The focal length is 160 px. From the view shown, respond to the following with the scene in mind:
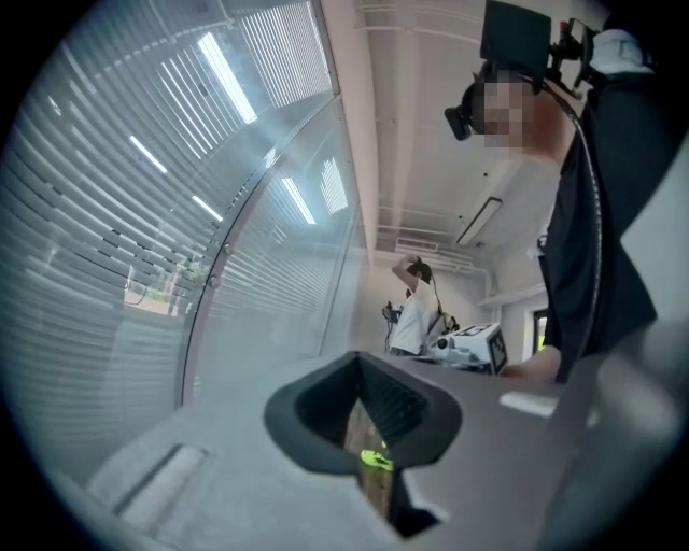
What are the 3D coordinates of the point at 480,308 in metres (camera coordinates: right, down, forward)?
(3.022, 0.797, 3.040)

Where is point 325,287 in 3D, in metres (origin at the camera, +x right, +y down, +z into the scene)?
(-0.164, 0.111, 1.216)

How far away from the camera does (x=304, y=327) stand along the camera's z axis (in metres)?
0.94

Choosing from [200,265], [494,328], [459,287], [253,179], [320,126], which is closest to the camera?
[494,328]

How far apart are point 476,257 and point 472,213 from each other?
120.4cm

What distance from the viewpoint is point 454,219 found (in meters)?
2.88

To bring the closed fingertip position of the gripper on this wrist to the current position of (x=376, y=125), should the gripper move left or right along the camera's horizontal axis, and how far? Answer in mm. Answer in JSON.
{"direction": "right", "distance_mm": 401}

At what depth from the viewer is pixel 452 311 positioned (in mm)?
3147

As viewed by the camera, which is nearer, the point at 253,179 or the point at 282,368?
the point at 253,179

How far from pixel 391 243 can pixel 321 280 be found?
3.05 metres

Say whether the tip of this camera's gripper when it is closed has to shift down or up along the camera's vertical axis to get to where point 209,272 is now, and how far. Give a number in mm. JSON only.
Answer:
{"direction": "up", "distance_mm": 55}

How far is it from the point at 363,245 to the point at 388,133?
5.686ft

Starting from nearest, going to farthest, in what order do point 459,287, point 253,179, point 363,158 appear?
point 253,179
point 363,158
point 459,287

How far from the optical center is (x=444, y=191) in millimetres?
2432

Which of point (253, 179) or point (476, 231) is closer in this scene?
point (253, 179)

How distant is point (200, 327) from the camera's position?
323 mm

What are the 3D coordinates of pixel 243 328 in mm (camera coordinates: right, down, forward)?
(-354, 190, 486)

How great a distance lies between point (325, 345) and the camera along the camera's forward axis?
137.1 centimetres

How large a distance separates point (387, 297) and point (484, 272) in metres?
2.42

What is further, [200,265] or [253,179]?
[253,179]

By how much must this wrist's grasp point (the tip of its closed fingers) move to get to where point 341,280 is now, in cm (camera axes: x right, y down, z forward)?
(-6.3, 1.7, 148.9)

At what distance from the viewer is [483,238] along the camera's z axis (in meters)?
2.74

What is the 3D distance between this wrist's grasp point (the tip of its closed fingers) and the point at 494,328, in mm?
207

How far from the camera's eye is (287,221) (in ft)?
2.17

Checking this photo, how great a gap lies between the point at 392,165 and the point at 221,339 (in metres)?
2.99

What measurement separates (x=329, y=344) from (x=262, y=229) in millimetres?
1301

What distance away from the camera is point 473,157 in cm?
171.4
